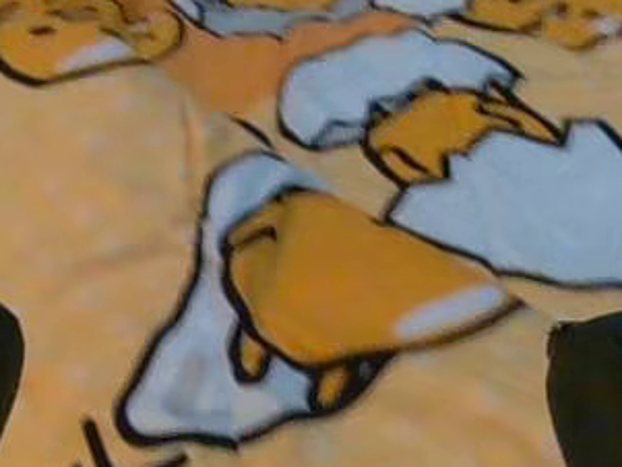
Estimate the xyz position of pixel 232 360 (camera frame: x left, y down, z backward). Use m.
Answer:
(0.030, 0.049, -0.319)

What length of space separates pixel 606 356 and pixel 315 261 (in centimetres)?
26.9

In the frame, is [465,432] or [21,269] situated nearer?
[465,432]

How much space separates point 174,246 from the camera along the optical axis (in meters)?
0.36

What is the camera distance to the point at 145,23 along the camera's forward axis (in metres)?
0.65

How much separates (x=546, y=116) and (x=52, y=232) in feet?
0.88

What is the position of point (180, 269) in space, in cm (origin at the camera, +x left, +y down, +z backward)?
(5.4, 1.6, -34.9)

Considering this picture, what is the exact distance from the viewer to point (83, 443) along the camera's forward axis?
0.982ft

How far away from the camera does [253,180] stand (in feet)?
1.28

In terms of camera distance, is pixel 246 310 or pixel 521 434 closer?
pixel 521 434

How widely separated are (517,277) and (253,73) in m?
0.25

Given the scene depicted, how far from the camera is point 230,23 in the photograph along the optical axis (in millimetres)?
637

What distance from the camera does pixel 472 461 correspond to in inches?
11.31

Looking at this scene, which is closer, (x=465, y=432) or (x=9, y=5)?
(x=465, y=432)

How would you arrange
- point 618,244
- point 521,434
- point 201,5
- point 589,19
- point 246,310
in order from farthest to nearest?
point 201,5 → point 589,19 → point 618,244 → point 246,310 → point 521,434

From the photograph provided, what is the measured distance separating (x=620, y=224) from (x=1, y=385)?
0.35m

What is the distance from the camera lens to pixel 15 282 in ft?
1.17

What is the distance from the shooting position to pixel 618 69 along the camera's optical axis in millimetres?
507

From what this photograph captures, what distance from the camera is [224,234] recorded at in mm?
360

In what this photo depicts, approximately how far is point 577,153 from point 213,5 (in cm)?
33.4

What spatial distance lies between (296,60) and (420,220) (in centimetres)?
19.4

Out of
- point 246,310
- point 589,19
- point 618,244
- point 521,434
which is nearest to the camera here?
point 521,434

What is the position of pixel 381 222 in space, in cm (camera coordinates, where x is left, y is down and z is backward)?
(-3.2, -0.4, -41.2)
